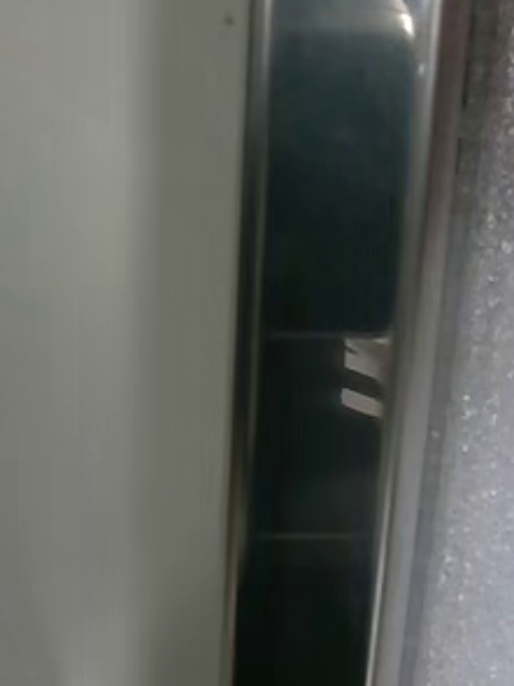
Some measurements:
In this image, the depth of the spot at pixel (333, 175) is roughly 65 mm.
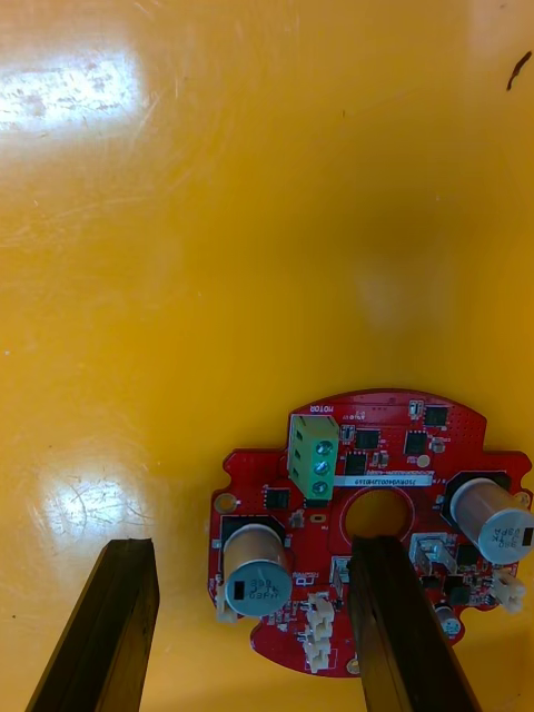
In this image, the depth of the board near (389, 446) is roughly 115 mm.
